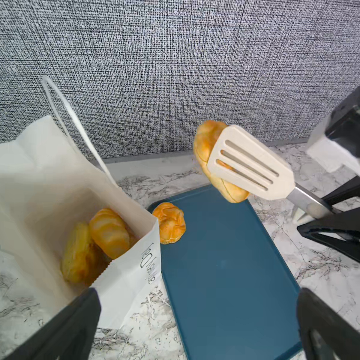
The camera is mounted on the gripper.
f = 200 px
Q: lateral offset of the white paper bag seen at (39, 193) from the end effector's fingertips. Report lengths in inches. Left 9.3 inches.
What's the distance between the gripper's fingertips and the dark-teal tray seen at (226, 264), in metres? 0.383 metres.
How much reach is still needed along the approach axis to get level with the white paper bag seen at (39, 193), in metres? 0.212 metres.
